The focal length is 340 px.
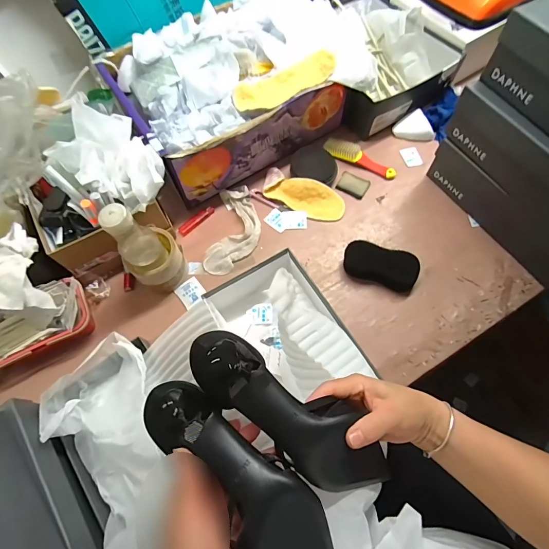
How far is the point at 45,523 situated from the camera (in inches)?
15.01

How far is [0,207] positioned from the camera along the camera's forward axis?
533mm

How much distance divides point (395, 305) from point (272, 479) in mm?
385

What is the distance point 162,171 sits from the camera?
54.3cm

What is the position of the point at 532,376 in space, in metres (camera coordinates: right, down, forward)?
(0.765, 0.303, 1.015)

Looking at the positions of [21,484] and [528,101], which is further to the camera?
[528,101]

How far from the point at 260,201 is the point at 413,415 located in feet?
1.553

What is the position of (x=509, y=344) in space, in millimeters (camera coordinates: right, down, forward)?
(702, 208, 1022)

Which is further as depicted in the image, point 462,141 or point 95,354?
point 462,141

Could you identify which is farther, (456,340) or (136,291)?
(136,291)

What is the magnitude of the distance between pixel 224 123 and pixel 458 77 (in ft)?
1.810

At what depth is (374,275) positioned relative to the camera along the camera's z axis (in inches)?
23.89

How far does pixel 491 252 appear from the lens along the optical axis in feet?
2.043

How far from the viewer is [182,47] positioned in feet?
2.041

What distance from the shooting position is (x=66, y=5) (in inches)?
23.02

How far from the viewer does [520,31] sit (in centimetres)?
44.4

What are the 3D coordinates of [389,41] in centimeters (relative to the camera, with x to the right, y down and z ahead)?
(24.9, -50.5, 74.0)

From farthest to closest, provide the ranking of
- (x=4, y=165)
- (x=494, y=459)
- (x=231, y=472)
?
(x=4, y=165) > (x=494, y=459) > (x=231, y=472)

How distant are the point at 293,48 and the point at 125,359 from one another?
24.58 inches

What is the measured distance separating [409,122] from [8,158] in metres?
0.753

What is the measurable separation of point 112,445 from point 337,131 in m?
0.728

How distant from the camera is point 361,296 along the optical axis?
601 millimetres

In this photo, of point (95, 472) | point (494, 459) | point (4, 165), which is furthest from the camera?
point (4, 165)
